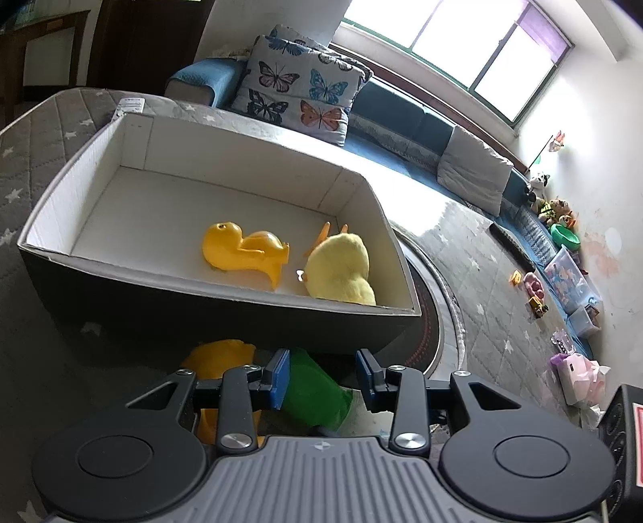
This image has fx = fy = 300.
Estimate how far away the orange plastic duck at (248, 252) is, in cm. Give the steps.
Actual size ≈ 6.9 cm
Endpoints: (203, 236), (284, 265)
Size in pixels = sqrt((284 - 203)^2 + (265 - 236)^2) = 86 px
Depth = focal length * actual size / size in pixels = 300 * 6.9 / 86 = 24.1 cm
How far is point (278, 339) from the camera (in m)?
0.205
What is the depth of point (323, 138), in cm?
136.1
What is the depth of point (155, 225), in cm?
23.4
